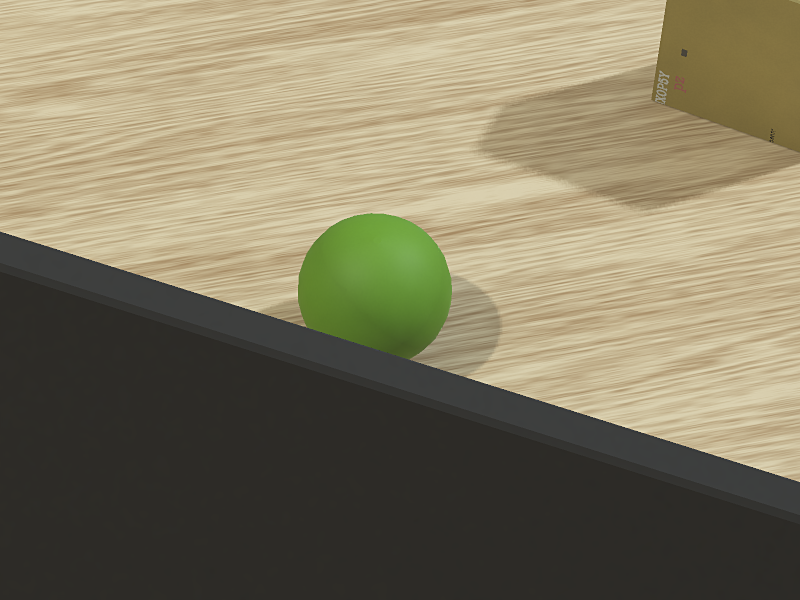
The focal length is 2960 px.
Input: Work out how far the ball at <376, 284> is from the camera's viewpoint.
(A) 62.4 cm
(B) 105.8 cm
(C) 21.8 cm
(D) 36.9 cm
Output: B
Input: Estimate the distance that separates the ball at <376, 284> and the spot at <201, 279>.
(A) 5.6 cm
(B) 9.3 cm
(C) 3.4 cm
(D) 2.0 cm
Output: B
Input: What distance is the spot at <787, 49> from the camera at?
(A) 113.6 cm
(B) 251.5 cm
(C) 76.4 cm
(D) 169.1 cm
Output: A
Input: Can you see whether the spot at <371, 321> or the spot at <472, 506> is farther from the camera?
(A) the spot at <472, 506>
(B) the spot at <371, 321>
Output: B
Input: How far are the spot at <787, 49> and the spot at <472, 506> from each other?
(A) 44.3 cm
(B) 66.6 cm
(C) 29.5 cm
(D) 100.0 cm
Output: B
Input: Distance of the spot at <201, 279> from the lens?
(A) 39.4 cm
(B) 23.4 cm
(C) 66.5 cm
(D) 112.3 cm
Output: D
